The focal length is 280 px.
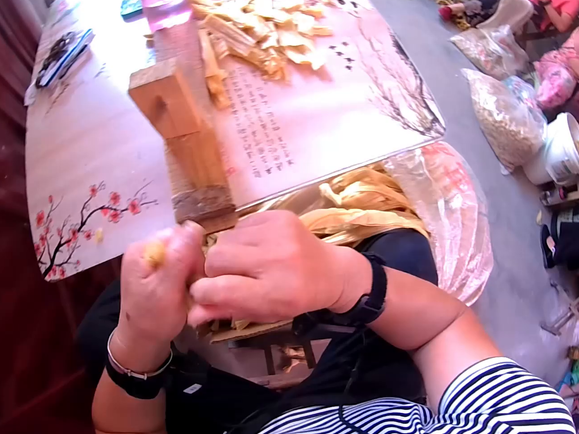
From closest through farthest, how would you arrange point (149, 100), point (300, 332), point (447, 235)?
point (149, 100) < point (300, 332) < point (447, 235)

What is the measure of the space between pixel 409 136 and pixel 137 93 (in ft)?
1.067

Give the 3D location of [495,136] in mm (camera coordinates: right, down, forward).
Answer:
(920, -355, 940)

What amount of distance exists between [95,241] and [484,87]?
1.485 metres

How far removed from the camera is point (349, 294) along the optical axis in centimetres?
22.3

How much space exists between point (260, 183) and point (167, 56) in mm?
202

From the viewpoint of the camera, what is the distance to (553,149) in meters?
0.809

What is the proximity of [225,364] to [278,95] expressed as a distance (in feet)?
2.465

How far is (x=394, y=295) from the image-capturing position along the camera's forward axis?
9.80 inches

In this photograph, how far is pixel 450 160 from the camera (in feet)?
1.499

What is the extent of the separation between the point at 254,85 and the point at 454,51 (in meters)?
1.445

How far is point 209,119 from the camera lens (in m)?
0.273

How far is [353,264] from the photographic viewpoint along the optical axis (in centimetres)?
23.5

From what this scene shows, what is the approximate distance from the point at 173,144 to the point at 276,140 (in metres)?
0.116

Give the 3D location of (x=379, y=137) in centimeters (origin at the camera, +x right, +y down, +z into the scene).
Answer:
(11.3, -10.1, 32.6)

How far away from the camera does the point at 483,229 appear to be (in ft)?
1.763

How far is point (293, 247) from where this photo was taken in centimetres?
18.0

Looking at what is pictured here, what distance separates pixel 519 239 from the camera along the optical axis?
3.095 ft

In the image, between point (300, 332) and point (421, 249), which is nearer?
point (300, 332)

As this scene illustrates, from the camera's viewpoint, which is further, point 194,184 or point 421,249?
point 421,249

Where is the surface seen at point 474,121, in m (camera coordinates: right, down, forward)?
(0.858, -0.443, 1.011)

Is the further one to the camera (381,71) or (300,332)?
(381,71)

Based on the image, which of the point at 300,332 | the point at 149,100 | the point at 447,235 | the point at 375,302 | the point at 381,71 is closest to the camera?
the point at 149,100
